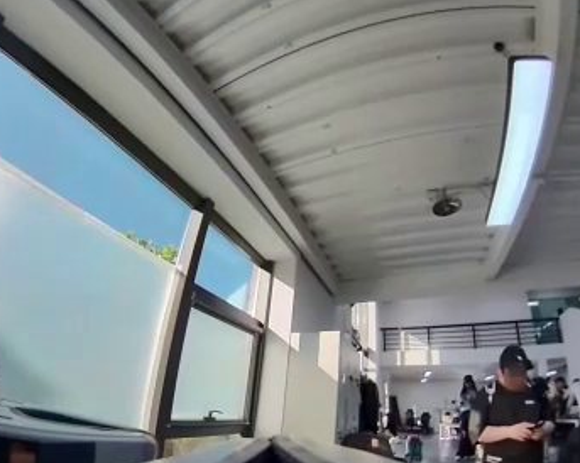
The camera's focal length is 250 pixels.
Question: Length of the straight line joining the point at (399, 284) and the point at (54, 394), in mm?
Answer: roughly 3209 mm

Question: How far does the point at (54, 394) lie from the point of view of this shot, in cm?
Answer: roughly 64.9 cm

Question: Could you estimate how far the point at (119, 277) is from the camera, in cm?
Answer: roughly 111.3 cm

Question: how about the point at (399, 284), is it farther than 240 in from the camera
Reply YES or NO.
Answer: NO

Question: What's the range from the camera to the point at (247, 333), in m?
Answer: roughly 1.872 m

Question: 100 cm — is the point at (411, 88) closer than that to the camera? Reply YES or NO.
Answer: NO

